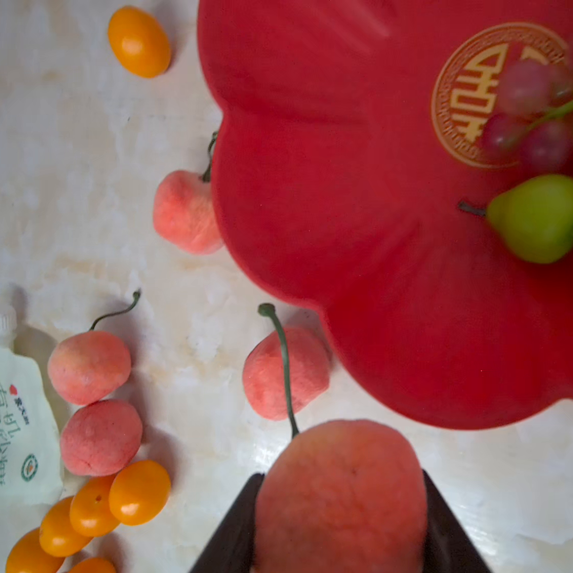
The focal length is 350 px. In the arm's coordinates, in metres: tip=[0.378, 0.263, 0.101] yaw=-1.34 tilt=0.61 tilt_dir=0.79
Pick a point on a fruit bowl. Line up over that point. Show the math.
Fruit bowl: at (472, 336)
Spot straight below the gripper: (334, 489)
Offset right in the image ≈ 0.038 m
Offset up in the image ≈ 0.035 m
Image right, in the arm's axes = (cos(yaw), sin(yaw)) = (cos(-1.34), sin(-1.34)) = (0.229, -0.973)
Image up, in the arm's axes = (-sin(yaw), cos(yaw)) = (0.973, 0.229)
Move = offset right × image right + offset up × image up = 0.038 × (0.229, -0.973) + 0.035 × (0.973, 0.229) = (0.043, -0.029) m
New position = tip + move = (0.378, 0.263) + (0.043, -0.029) = (0.421, 0.234) m
Length of the move = √(0.043² + (-0.029)²) = 0.052 m
Lined up before the move (within 0.02 m)? 0.052 ≥ 0.02, so no
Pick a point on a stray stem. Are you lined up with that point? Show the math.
Stray stem: at (138, 291)
Spot straight below the gripper: (334, 489)
Offset right in the image ≈ -0.167 m
Offset up in the image ≈ 0.057 m
Image right, in the arm's axes = (cos(yaw), sin(yaw)) = (cos(-1.34), sin(-1.34)) = (0.229, -0.973)
Image up, in the arm's axes = (-sin(yaw), cos(yaw)) = (0.973, 0.229)
Move = offset right × image right + offset up × image up = -0.167 × (0.229, -0.973) + 0.057 × (0.973, 0.229) = (0.017, 0.176) m
New position = tip + move = (0.378, 0.263) + (0.017, 0.176) = (0.395, 0.439) m
Length of the move = √(0.017² + 0.176²) = 0.177 m
Lined up (within 0.02 m)? 0.177 ≥ 0.02, so no
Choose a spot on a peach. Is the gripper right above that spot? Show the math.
Peach: at (103, 430)
Spot straight below the gripper: (334, 489)
Offset right in the image ≈ -0.164 m
Offset up in the image ≈ -0.020 m, after correcting for the viewing angle (in raw pixels, the point is above the landing spot)
Image right, in the arm's axes = (cos(yaw), sin(yaw)) = (cos(-1.34), sin(-1.34)) = (0.229, -0.973)
Image up, in the arm's axes = (-sin(yaw), cos(yaw)) = (0.973, 0.229)
Move = offset right × image right + offset up × image up = -0.164 × (0.229, -0.973) + (-0.020) × (0.973, 0.229) = (-0.057, 0.155) m
New position = tip + move = (0.378, 0.263) + (-0.057, 0.155) = (0.321, 0.418) m
Length of the move = √((-0.057)² + 0.155²) = 0.165 m
Lined up (within 0.02 m)? 0.165 ≥ 0.02, so no
